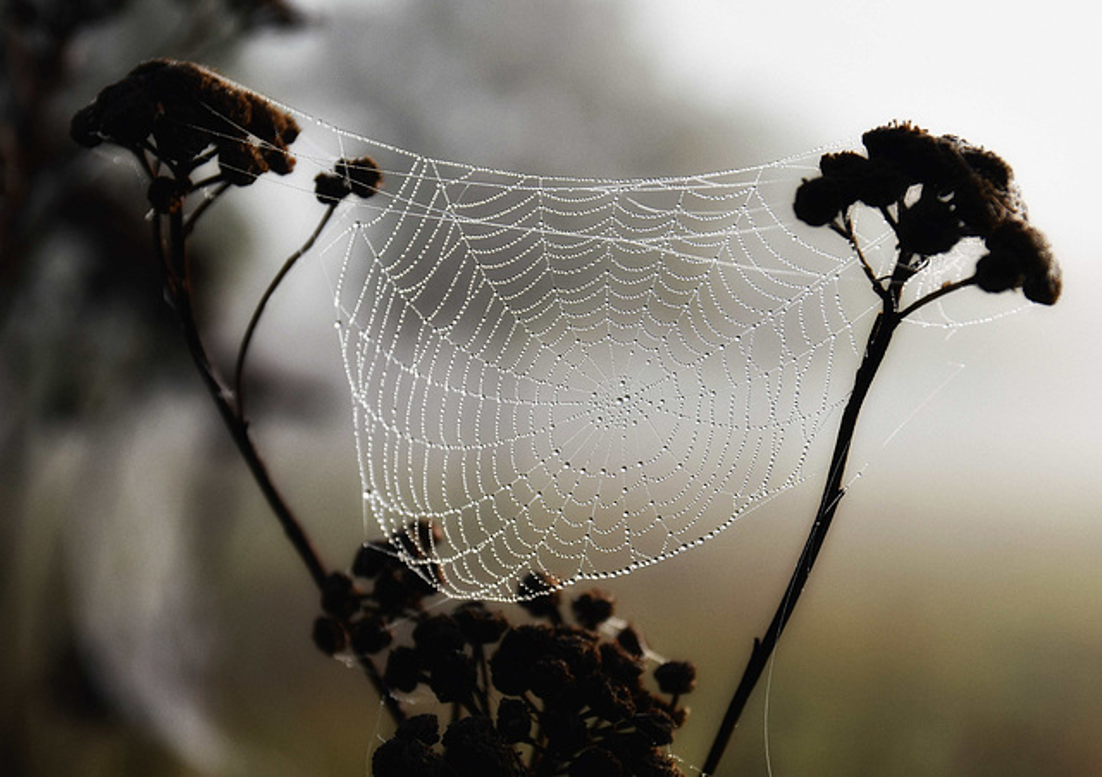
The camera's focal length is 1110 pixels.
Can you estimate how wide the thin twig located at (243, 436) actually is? 0.3 centimeters
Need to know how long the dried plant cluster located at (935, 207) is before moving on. 4.5 centimeters
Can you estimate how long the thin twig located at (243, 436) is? 10.5 centimeters
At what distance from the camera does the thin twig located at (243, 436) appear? 21.4 centimeters
